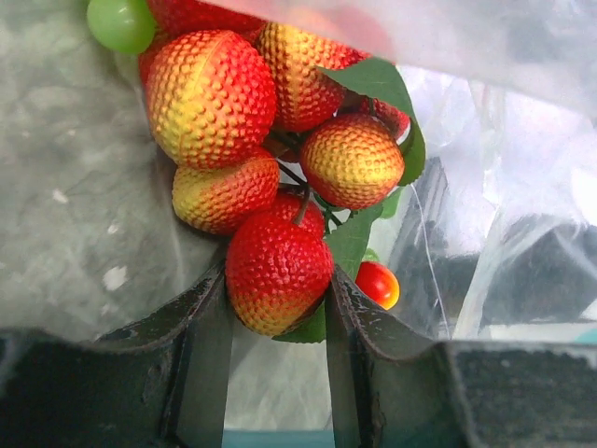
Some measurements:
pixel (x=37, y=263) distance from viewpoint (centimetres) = 9.7
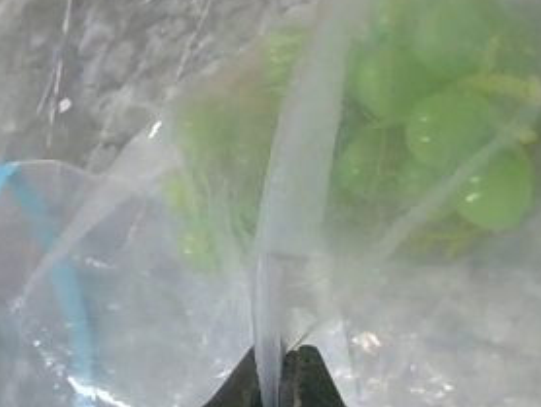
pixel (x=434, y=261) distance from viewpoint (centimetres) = 20.9
